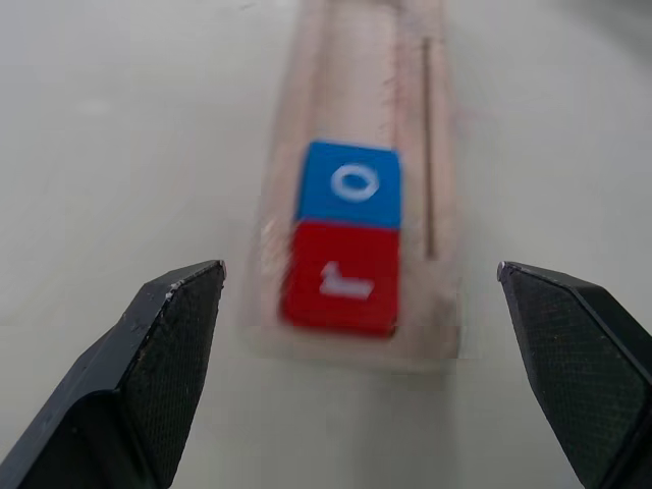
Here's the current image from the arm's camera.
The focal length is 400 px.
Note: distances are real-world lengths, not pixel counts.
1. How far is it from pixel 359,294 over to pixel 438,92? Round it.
9 cm.
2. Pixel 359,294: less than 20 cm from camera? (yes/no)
Yes.
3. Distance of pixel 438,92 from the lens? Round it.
16 cm.
